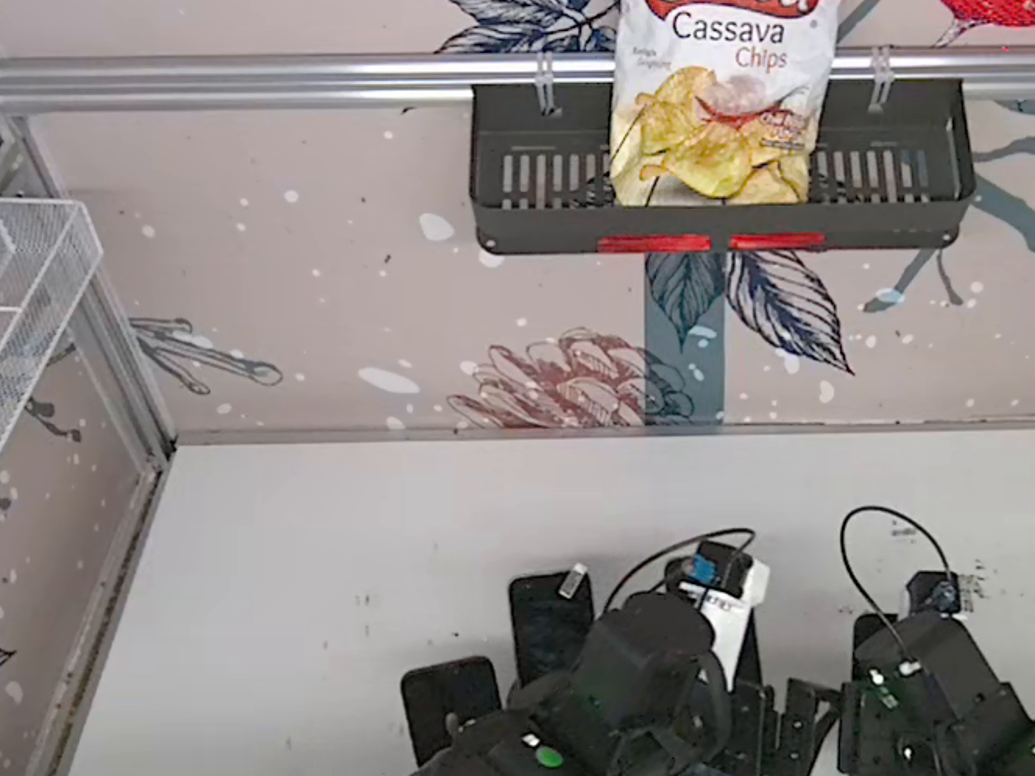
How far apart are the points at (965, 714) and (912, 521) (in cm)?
15.5
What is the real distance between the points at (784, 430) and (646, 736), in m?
0.66
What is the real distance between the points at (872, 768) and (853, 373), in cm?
57.0
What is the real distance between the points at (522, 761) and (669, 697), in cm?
8.9
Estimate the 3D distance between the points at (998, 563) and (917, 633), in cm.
48.2
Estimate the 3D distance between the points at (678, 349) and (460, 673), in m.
0.50
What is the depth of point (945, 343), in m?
1.21
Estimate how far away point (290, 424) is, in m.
1.27
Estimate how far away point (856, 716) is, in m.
0.80
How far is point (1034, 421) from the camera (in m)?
1.28
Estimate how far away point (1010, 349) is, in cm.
121.5
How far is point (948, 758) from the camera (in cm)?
67.1
